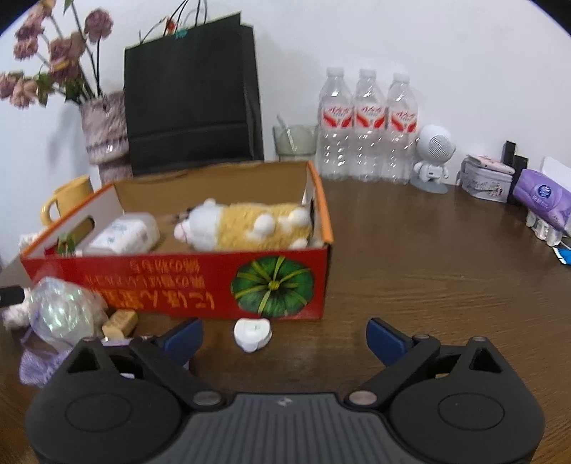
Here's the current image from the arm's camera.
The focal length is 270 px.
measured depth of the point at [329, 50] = 39.8cm.
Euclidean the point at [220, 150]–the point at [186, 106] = 10.6cm.
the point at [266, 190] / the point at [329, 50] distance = 32.6cm.
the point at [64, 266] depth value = 18.1cm.
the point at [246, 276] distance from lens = 18.0cm.
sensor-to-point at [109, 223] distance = 36.1cm.
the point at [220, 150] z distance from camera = 42.5cm.
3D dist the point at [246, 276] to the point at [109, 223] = 32.5cm.
